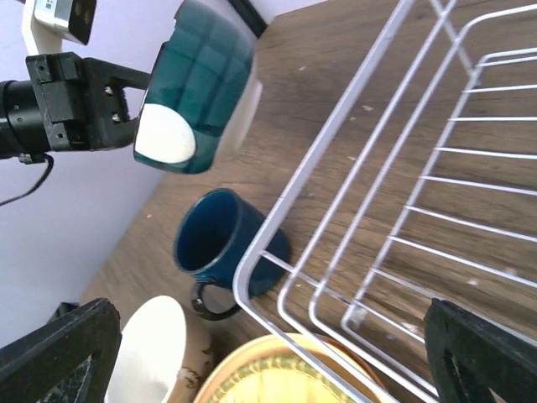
Q1. is it lined up with the dish rack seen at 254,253 within 1 inch or not
A1. No.

Q2. Must the end effector translate rightward to align with the dark blue cup seen at 219,227?
A2. No.

Q3. Forward gap along the gripper's axis between gripper tips and the dark blue cup seen at 219,227?
A3. Around 9.4 inches.

